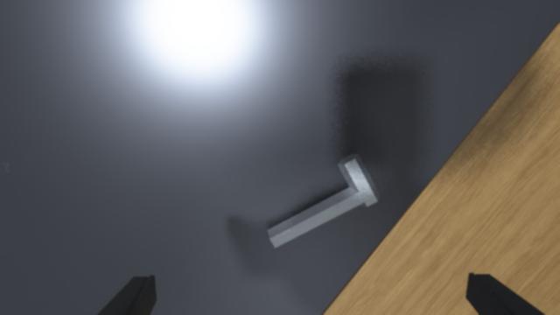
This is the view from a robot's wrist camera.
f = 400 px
How far left/right must the TCP travel to sit in line with the point at <320, 254> in centimeters? Roughly is fine.

1 to the right

Looking at the gripper, is the hex key at <332, 206> off to its left or its right?

right

how far do my fingers have to go to hit the point at <72, 94>, each way
(in centimeters) Roughly is fine.

9 to the left, 4 up, 7 forward

Would the gripper still be short of the hex key at <332, 206> after advancing 9.6 centimeters in the direction it points?

no

How far is the fingertip position from the point at <317, 161> in centimeters? Roughly is fine.

7

